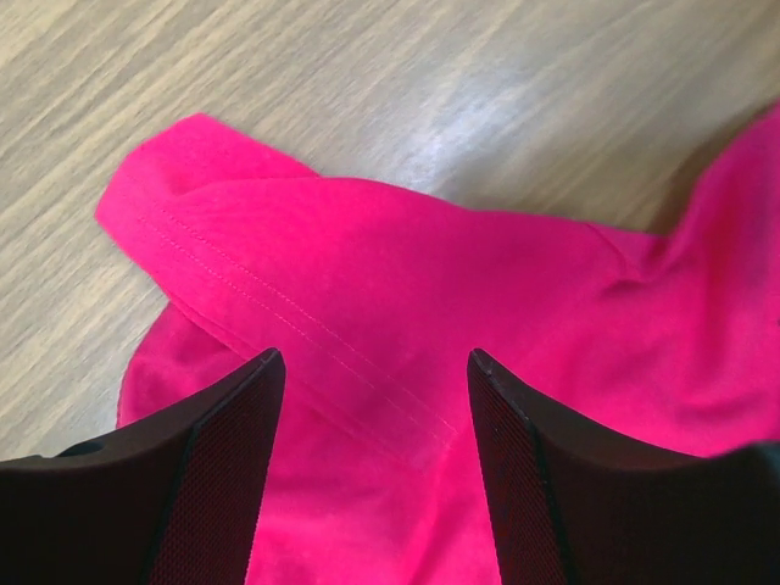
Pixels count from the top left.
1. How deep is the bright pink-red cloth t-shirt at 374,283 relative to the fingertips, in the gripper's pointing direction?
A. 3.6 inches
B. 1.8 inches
B.
